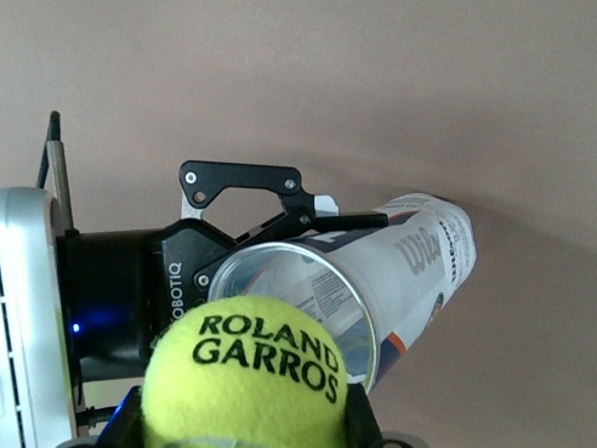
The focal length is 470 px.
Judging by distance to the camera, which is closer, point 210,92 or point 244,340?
point 244,340

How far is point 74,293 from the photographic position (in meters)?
0.212

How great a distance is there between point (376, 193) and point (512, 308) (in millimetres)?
129

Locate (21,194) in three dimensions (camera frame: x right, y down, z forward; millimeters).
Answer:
(-96, -10, 157)

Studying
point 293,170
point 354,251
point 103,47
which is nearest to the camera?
point 354,251

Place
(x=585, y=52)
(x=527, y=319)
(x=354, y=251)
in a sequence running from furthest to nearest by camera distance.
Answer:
1. (x=527, y=319)
2. (x=585, y=52)
3. (x=354, y=251)

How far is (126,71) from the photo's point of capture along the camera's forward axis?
503 mm

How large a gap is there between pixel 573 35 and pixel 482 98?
0.198ft

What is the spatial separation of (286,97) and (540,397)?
0.992ft

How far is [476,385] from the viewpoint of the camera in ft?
1.188

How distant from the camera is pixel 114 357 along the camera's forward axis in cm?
21.9

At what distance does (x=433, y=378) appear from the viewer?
0.380 meters

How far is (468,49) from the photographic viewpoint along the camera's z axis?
321 mm

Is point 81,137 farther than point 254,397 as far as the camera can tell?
Yes

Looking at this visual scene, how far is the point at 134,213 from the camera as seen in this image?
1.781 ft

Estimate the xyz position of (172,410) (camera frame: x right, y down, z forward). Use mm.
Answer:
(-32, 48, 117)

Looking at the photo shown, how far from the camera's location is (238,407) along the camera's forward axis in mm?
114

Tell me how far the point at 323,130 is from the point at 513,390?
24.6 cm

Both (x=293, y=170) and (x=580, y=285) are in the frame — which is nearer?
(x=293, y=170)

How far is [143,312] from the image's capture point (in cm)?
21.8

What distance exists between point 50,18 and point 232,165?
48.6 cm

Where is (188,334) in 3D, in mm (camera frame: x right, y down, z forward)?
(-30, 30, 127)

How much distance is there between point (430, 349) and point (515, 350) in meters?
0.062
